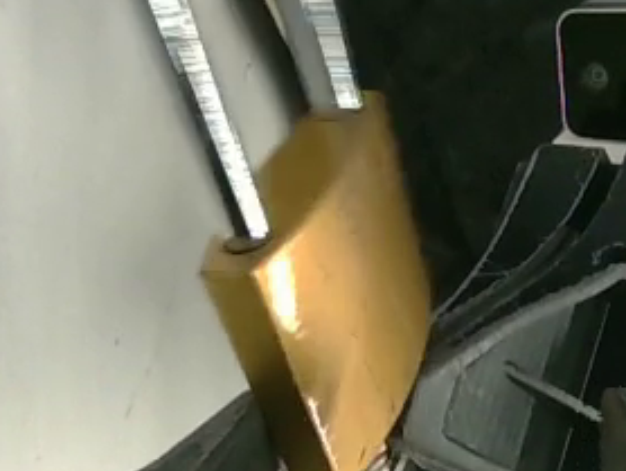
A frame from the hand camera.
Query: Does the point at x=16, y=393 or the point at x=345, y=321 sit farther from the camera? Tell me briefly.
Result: It would be the point at x=16, y=393.
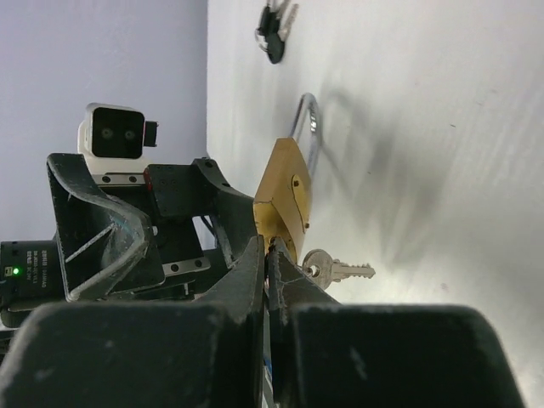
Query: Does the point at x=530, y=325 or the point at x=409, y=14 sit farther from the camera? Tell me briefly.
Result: It would be the point at x=409, y=14.
